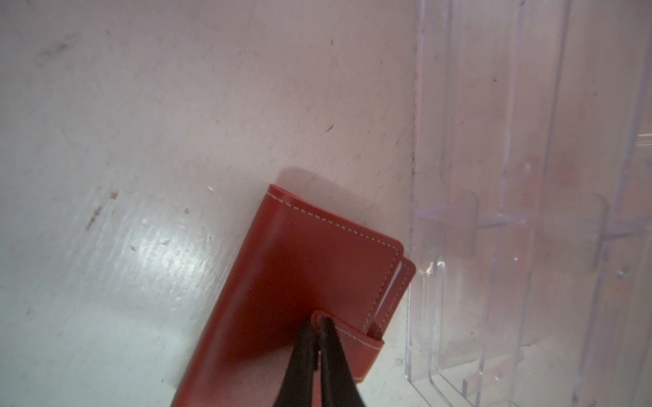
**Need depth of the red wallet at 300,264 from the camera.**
9.4 cm, roughly.

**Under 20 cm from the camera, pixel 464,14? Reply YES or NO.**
YES

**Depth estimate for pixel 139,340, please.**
Around 9.8 cm.

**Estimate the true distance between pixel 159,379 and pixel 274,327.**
About 5.9 cm.

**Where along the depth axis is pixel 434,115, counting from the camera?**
Close to 10.9 cm.

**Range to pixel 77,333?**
It's about 9.2 cm away.

